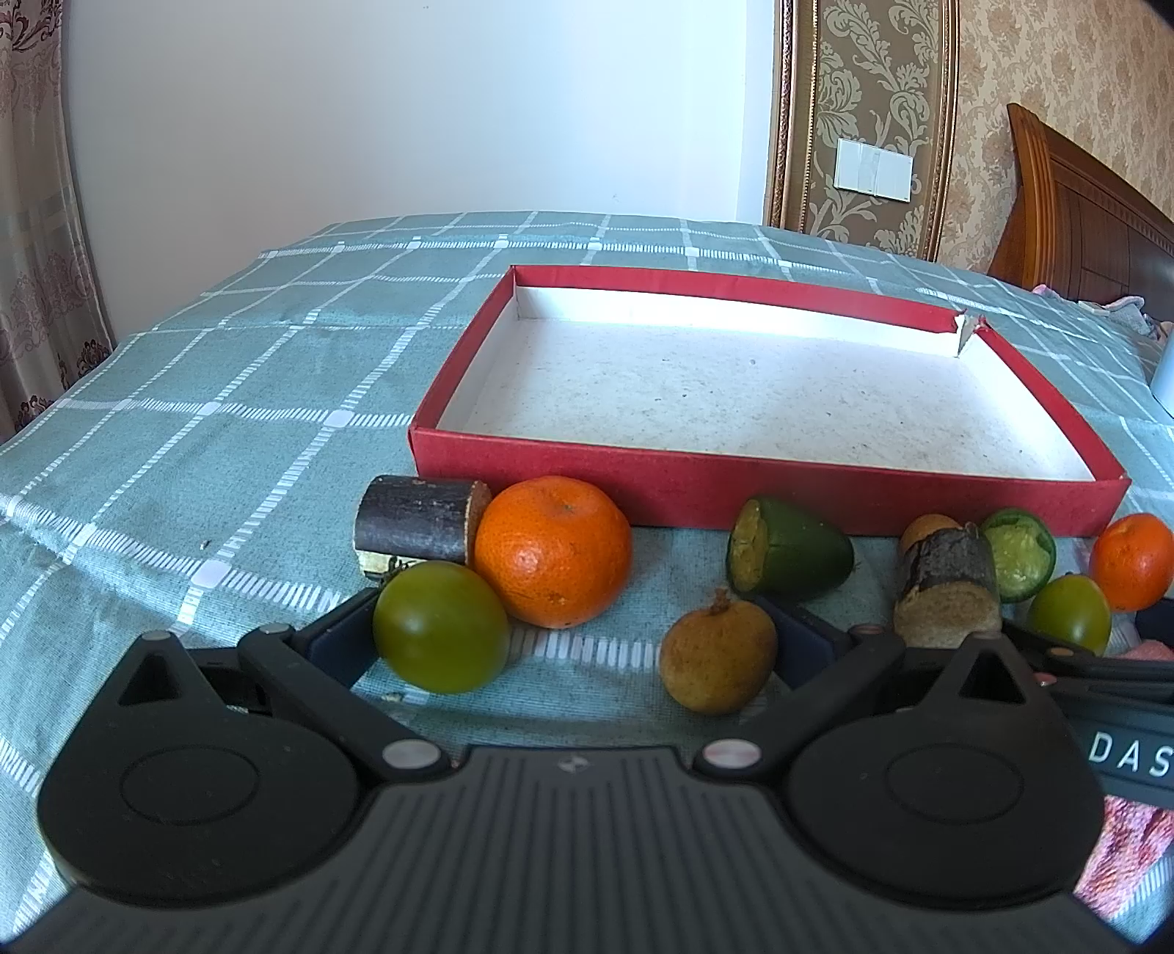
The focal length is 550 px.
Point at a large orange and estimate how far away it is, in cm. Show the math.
Pixel: (552, 548)
Edges: (507, 488), (602, 610)
Size in the image = √((602 − 507)² + (610 − 488)²) = 155 px
Physical size ≈ 4.1 cm
Depth = focal length × physical size / size in the image = 550 × 4.1 / 155 = 14.5 cm
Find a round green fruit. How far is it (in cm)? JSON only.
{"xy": [442, 627], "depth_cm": 11.6}
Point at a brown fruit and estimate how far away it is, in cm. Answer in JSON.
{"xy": [719, 650], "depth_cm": 11.4}
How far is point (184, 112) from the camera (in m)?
0.57
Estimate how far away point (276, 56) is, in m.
0.57
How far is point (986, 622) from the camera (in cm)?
11.4
